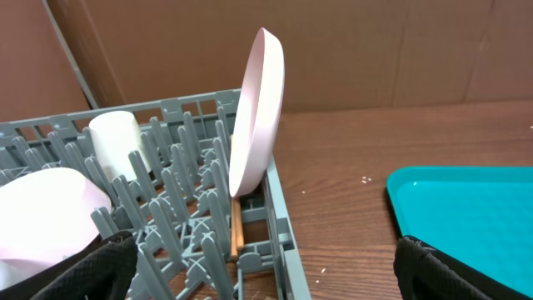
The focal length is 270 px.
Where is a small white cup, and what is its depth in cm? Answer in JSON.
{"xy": [113, 127], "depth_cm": 35.5}
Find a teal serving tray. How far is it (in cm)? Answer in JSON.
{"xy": [463, 205], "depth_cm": 31.9}
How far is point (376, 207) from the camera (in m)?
0.33
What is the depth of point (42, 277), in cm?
6.1
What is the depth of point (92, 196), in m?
0.28
